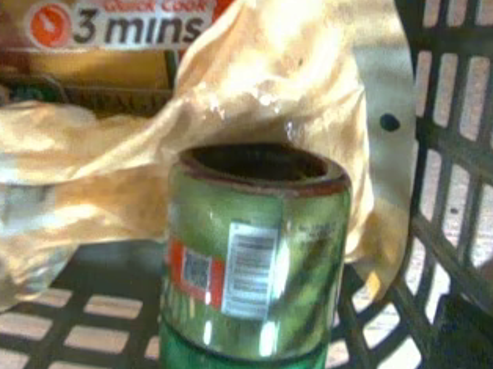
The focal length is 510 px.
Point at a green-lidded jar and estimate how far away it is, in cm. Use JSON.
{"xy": [259, 195], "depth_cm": 16.1}
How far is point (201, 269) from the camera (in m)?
0.17
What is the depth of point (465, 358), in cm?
7.5
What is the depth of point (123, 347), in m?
0.22
